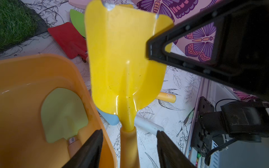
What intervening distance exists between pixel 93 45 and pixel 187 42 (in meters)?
0.53

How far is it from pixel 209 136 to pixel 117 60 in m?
0.40

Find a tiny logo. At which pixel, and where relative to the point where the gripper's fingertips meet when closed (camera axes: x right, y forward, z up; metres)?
(169,96), offset (0.120, 0.190, 0.011)

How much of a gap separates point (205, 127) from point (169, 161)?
33.4 centimetres

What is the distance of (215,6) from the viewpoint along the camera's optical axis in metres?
0.06

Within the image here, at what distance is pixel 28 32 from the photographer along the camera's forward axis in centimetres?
20.9

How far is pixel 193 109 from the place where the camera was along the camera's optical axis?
350 millimetres

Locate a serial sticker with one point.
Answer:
(197, 116)

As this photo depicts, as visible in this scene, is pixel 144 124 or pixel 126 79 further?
pixel 144 124

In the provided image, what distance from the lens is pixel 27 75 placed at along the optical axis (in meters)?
0.17

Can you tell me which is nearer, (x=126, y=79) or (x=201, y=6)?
(x=126, y=79)

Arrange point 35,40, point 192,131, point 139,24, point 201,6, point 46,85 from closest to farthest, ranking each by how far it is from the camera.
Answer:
point 139,24 < point 46,85 < point 35,40 < point 192,131 < point 201,6

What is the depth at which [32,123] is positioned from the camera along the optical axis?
0.557 ft

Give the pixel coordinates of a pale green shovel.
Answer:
(62, 113)

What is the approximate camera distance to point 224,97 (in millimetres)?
454

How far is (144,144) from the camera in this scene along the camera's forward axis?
0.777ft

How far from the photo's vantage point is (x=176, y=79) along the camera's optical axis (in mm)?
378

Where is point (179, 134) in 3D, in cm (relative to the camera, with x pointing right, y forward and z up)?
(15.3, 28.8, -15.1)

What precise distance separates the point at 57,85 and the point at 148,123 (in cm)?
22.0

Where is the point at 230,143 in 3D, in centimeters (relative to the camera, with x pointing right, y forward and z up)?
(26.0, 24.5, -14.8)

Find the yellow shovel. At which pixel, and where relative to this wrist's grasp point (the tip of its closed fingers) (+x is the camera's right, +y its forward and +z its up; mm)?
(124, 58), offset (-5, -2, 72)

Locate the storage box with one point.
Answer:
(28,69)
